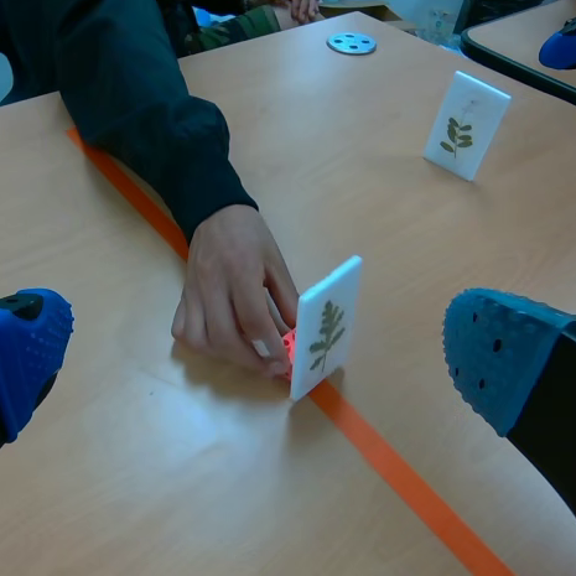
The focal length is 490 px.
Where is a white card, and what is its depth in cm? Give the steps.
Pixel: (472, 110)
Edges: (445, 168), (484, 83)
Size in pixels = sqrt((484 - 445)^2 + (168 - 83)^2) = 94 px
Physical size ≈ 9.1 cm
Distance from the camera = focal length * physical size / size in pixels = 490 * 9.1 / 94 = 47.4 cm
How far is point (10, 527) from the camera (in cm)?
27.8
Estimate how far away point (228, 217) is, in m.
0.369
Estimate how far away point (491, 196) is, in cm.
49.4
